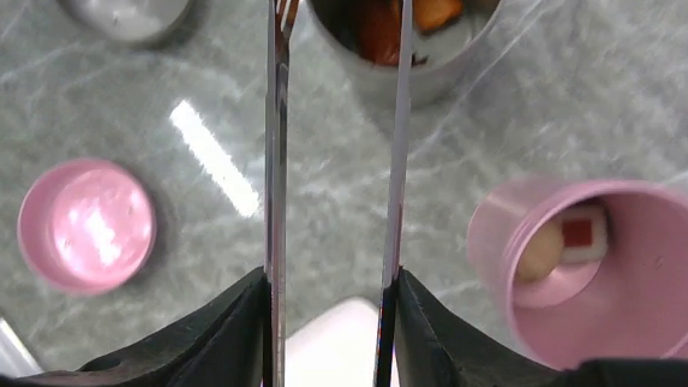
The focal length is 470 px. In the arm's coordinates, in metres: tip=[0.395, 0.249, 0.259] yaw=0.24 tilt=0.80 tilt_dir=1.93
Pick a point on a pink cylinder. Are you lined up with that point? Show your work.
Pink cylinder: pixel (648, 301)
Where the gripper would land, going straight down: (379, 216)
Error right in the picture ≈ 0.167 m
Error up in the picture ≈ -0.042 m
Picture right, in the arm's axes = (cos(yaw), sin(yaw)) = (cos(0.24), sin(0.24)) = (0.971, 0.238)
Picture up, in the arm's axes = (-sin(yaw), cos(yaw)) = (-0.238, 0.971)
Move = error right × picture right + error up × picture up = 0.167 × (0.971, 0.238) + (-0.042) × (-0.238, 0.971) = (0.172, -0.001) m
Target = tip + move = (0.395, 0.249) + (0.172, -0.001) = (0.567, 0.248) m
Length of the move = √(0.172² + (-0.001)²) = 0.172 m
Lined up (within 0.02 m)? 0.172 ≥ 0.02, so no
